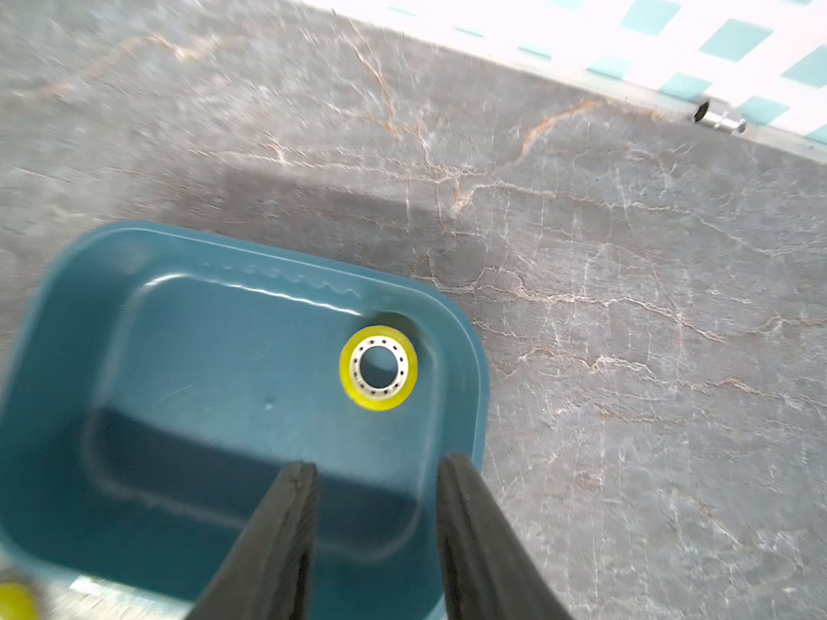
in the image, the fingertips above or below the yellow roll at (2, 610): Above.
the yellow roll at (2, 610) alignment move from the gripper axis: 21.7 centimeters to the left and 18.8 centimeters down.
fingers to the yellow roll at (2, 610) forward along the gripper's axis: 6.4 centimeters.
